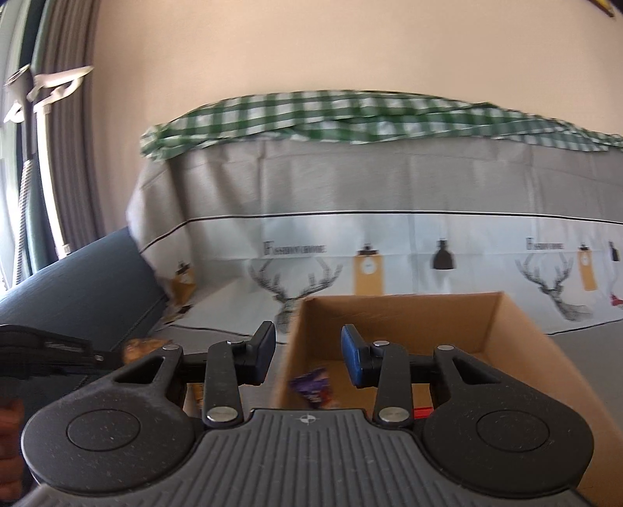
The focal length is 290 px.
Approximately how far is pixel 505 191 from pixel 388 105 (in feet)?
1.108

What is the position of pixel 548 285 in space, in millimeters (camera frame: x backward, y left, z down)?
(-519, -576, 57)

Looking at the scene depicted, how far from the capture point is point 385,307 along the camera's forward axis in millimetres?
351

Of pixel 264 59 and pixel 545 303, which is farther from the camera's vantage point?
pixel 264 59

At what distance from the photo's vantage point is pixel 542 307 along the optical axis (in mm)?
479

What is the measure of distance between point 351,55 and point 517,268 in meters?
0.686

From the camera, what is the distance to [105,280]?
0.397 metres

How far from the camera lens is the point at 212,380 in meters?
0.070

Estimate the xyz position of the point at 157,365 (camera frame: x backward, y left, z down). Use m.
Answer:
(-0.078, 0.047, 0.033)

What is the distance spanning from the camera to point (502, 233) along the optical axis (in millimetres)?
562

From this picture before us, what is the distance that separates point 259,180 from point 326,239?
19.1 cm

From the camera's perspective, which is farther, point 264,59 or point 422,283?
point 264,59

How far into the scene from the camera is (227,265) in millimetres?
611

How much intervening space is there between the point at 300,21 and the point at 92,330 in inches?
35.03

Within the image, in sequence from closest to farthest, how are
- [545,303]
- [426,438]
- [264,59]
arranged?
[426,438] → [545,303] → [264,59]

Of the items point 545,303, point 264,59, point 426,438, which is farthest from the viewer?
point 264,59

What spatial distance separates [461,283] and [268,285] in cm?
41.8

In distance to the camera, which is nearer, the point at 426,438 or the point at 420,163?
the point at 426,438

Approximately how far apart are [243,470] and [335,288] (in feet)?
1.856

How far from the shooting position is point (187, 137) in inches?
21.60

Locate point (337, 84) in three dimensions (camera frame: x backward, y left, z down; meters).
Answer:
(-0.667, -0.076, -0.467)

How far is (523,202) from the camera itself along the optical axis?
21.63 inches

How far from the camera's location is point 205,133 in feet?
1.871
